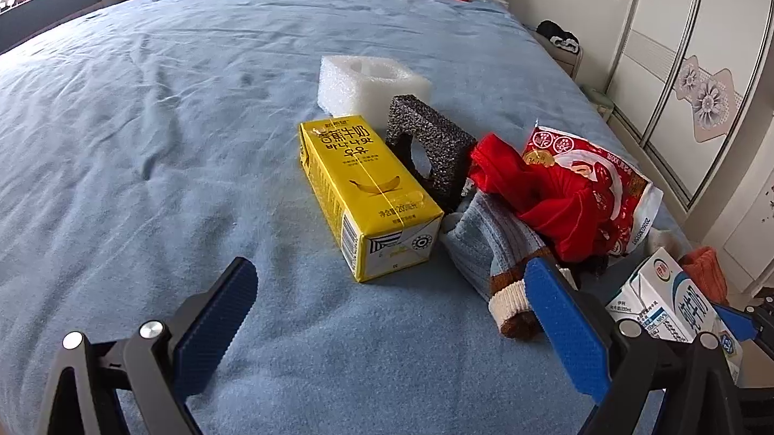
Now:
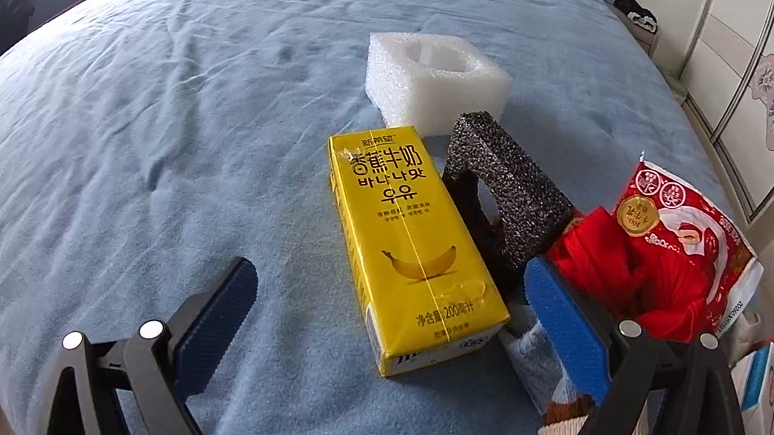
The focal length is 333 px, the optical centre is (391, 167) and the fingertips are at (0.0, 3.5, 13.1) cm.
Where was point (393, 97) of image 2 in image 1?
[342, 100]
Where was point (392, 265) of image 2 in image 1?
[357, 187]
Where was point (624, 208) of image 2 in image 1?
[526, 159]
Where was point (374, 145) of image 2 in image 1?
[334, 126]
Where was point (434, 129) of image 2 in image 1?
[376, 123]
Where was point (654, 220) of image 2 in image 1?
[550, 163]
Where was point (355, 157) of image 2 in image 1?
[321, 133]
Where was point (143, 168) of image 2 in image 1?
[136, 164]
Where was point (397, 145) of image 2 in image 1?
[350, 125]
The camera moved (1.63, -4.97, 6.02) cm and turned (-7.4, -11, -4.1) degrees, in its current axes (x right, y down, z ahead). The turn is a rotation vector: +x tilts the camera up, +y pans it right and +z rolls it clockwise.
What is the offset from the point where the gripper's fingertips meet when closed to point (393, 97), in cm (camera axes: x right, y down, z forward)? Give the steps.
In image 1: (342, 100)
Lens distortion: small
With the camera's turn undone = (342, 100) rotated by (7.4, 11, 4.1) degrees = (412, 53)
Disparity in y = 53 − 97 = -44 px
Pixels from centre = 53 − 167 = -114 px
Depth = (focal length × move down − pixels from centre × move ahead) / disparity = (333 × (-4.97) − (-114) × 6.02) / (-44) = (-1655.01 − (-686.28)) / (-44) = -968.73 / (-44) = 22.0 cm
Right of the camera = (x − centre x) × depth / focal length = (393 − 391) × 22.0 / 333 = 0.1 cm
Down from the camera = (y − centre y) × depth / focal length = (97 − 167) × 22.0 / 333 = -4.6 cm
Offset = (right, down, depth) − fingertips = (0.1, -4.6, 22.0) − (0.0, 3.5, 13.1) = (0.1, -8.1, 8.9) cm
Between the fingers? no
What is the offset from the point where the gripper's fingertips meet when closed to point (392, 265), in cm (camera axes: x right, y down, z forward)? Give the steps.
In image 1: (357, 187)
Lens distortion: small
With the camera's turn undone = (357, 187) rotated by (7.4, 11, 4.1) degrees = (421, 144)
Disparity in y = 144 − 265 = -121 px
Pixels from centre = 144 − 167 = -23 px
Depth = (focal length × move down − pixels from centre × move ahead) / disparity = (333 × (-4.97) − (-23) × 6.02) / (-121) = (-1655.01 − (-138.46)) / (-121) = -1516.55 / (-121) = 12.5 cm
Right of the camera ≈ 0.1 cm
Down from the camera ≈ 3.9 cm
Offset = (right, down, depth) − fingertips = (0.1, 3.9, 12.5) − (0.0, 3.5, 13.1) = (0.1, 0.4, -0.6) cm
Between the fingers? yes
